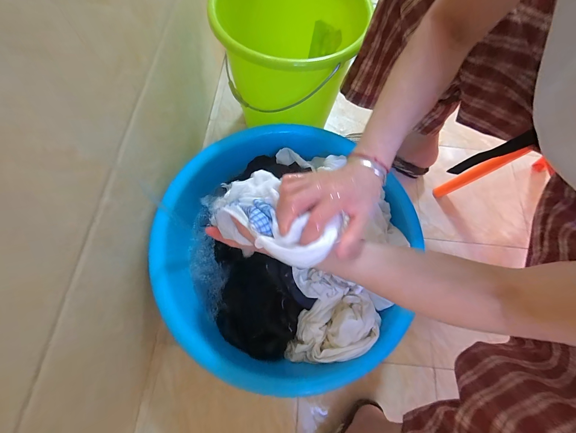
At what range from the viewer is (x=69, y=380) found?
1.093 ft

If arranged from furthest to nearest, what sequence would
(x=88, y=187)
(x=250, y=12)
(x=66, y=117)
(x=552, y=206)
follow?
(x=250, y=12) > (x=552, y=206) > (x=88, y=187) > (x=66, y=117)

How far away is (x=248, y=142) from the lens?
1.755ft

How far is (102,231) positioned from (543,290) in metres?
0.489

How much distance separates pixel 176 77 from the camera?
541 mm

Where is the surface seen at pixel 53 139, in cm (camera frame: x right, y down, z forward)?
(-24.6, -8.0, 26.1)

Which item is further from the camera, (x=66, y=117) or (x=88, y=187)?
(x=88, y=187)

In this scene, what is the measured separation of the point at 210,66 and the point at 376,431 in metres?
0.921

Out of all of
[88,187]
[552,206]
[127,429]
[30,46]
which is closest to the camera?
[30,46]

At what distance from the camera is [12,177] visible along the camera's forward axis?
224mm

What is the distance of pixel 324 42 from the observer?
653 millimetres

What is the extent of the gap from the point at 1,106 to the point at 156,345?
19.60 inches

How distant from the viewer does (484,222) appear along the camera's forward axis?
69.3cm

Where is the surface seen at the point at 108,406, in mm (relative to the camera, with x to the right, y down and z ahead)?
(-312, 329, 433)

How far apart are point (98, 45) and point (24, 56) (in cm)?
10.5

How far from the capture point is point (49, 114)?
257 mm

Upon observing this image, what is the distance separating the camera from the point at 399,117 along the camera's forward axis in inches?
12.48

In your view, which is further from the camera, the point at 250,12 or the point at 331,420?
the point at 250,12

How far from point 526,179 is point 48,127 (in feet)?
3.537

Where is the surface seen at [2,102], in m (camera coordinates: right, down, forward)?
(-0.248, -0.099, 0.216)

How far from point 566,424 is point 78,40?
2.028ft

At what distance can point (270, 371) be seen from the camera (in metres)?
0.412

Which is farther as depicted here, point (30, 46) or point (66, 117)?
point (66, 117)
